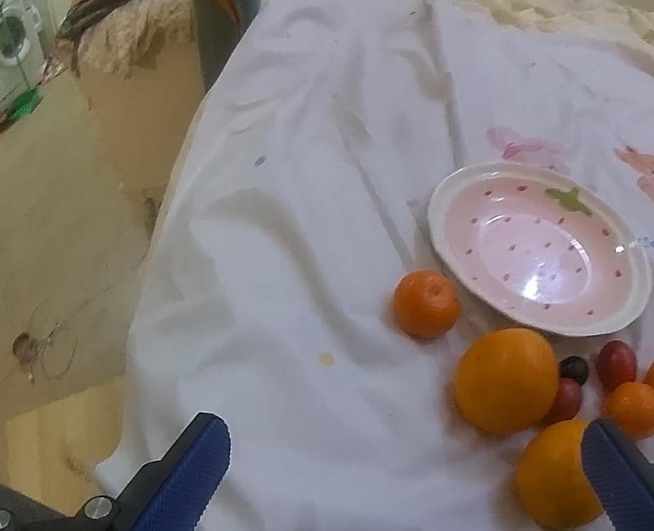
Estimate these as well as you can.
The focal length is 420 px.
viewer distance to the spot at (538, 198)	358 mm
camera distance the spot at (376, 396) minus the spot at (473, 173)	-128 mm
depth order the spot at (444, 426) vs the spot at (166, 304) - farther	the spot at (166, 304)
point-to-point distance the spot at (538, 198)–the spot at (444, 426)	251 mm
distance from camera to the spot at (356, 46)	552 mm
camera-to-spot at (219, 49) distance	488 mm
